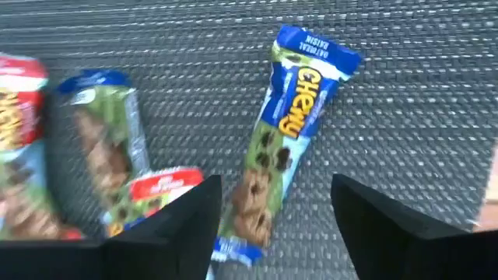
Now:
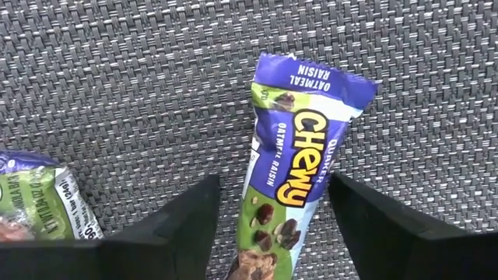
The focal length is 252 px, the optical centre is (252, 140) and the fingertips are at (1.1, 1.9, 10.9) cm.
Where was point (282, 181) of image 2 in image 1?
[284, 115]
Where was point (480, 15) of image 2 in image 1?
[449, 18]
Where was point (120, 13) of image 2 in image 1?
out of view
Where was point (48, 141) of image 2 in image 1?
[124, 72]
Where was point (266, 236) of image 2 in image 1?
[265, 155]
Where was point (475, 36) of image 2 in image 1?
[445, 33]
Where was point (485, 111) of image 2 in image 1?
[451, 95]
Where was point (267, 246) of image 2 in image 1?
[265, 163]
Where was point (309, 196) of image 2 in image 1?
[302, 131]
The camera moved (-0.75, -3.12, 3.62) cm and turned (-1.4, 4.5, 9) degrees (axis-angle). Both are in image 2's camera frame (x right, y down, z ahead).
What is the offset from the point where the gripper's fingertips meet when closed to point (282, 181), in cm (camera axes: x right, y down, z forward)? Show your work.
Same point in image 1: (284, 115)
Lens distortion: small
With the camera's turn undone = (284, 115) rotated by (1.4, -4.5, -9) degrees = (259, 106)
Shift in y = 106 - 181 = -75 px
Pixels from centre = 106 - 140 = -34 px
Depth = (focal length × move down - pixels from centre × move ahead) / shift = (252 × (-3.12) - (-34) × 3.62) / (-75) = (-786.24 - (-123.08)) / (-75) = -663.16 / (-75) = 8.8 cm
Right of the camera = (x - centre x) × depth / focal length = (282 - 252) × 8.8 / 252 = 1.0 cm
Down from the camera = (y - centre y) × depth / focal length = (181 - 140) × 8.8 / 252 = 1.4 cm
Offset = (right, down, depth) - fingertips = (1.0, 1.4, 8.8) - (1.1, 1.9, 10.9) = (-0.1, -0.5, -2.1) cm
Between the fingers? maybe
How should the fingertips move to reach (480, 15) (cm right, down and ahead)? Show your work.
Same point in image 1: (449, 18)
Lens distortion: small
With the camera's turn undone = (449, 18) rotated by (1.4, -4.5, -9) degrees = (401, -10)
Shift in x = 401 - 480 = -79 px
Pixels from centre = 401 - 252 = 149 px
Depth = (focal length × move right - pixels from centre × move ahead) / shift = (252 × (-0.75) - 149 × 3.62) / (-79) = (-189 - 539.38) / (-79) = -728.38 / (-79) = 9.2 cm
Right of the camera = (x - centre x) × depth / focal length = (480 - 252) × 9.2 / 252 = 8.3 cm
Down from the camera = (y - centre y) × depth / focal length = (15 - 140) × 9.2 / 252 = -4.6 cm
Offset = (right, down, depth) - fingertips = (8.3, -4.6, 9.2) - (1.1, 1.9, 10.9) = (7.2, -6.5, -1.7) cm
Between the fingers? no
